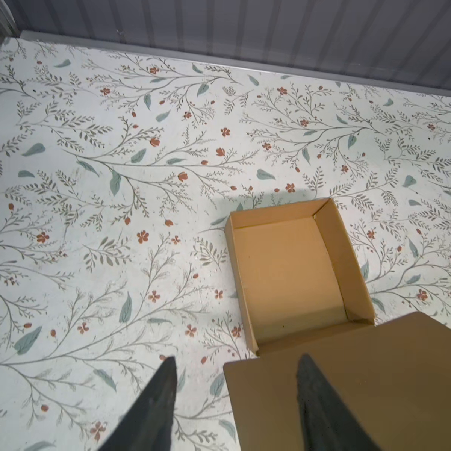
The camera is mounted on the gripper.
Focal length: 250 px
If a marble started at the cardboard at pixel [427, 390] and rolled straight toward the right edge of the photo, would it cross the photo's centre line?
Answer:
no
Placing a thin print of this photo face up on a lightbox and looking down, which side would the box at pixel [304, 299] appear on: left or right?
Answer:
right
